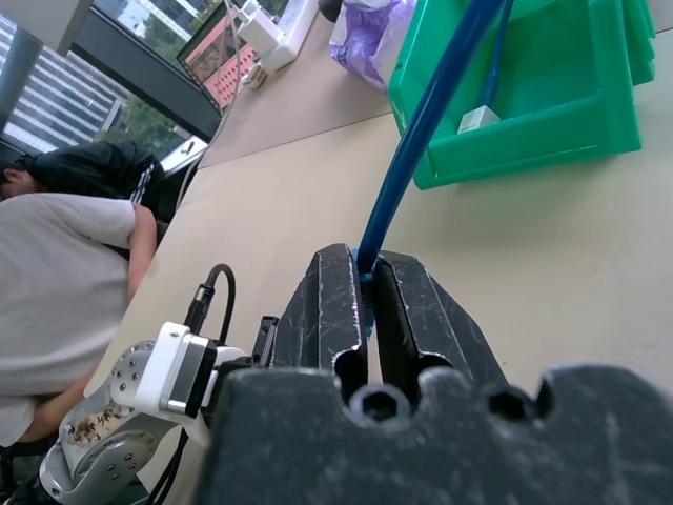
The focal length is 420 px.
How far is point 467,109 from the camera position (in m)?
0.280

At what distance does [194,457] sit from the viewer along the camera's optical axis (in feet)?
1.174

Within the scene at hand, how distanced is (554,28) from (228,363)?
0.988ft

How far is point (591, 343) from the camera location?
181 mm

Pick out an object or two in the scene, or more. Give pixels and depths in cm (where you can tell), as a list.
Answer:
- person (63, 275): 85.9 cm
- blue cable (421, 126)
- small white block (478, 118): 26.1 cm

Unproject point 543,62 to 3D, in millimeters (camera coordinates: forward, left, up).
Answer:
(269, -140, 124)

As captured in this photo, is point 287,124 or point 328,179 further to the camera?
point 287,124

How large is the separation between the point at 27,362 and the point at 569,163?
3.225ft

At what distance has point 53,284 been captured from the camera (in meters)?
0.847

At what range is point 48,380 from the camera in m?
0.842

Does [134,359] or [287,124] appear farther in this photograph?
[287,124]

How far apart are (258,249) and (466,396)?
0.402 metres

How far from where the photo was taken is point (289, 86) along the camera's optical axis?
1.859 feet

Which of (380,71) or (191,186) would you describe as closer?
(380,71)

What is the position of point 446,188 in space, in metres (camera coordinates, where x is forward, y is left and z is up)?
(0.284, -0.080, 0.043)

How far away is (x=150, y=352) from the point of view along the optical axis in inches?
10.67

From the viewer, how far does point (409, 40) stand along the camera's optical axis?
0.253m

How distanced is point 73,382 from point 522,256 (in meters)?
0.953
